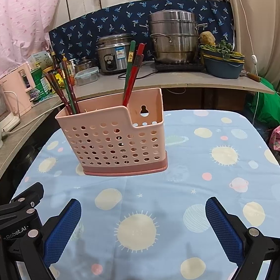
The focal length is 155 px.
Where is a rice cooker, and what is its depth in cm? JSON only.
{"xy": [114, 53], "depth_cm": 74.0}
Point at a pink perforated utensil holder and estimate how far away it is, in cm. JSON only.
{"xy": [115, 142], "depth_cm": 25.7}
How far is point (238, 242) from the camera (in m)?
0.061
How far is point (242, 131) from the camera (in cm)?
36.3
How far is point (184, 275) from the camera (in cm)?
16.0
